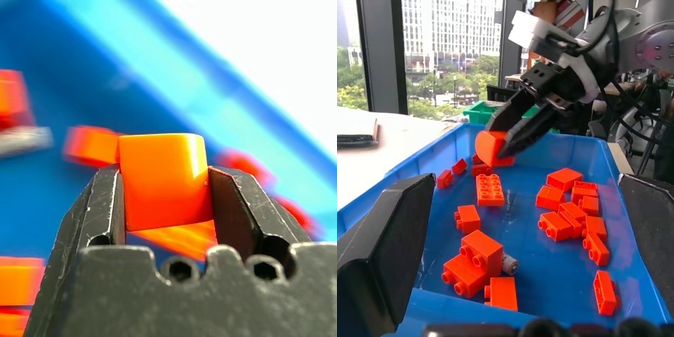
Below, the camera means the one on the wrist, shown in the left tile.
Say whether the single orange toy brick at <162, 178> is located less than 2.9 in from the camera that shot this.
no
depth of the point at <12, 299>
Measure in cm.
The depth is 13.8 cm.
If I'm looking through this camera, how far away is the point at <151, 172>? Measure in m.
It's roughly 0.094 m from the lens.
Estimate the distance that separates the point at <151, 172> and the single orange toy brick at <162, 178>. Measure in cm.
About 0.4 cm.
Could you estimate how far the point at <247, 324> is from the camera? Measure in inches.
Maybe 1.7 in.
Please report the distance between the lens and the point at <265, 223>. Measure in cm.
The camera is 6.6 cm from the point at <265, 223>.
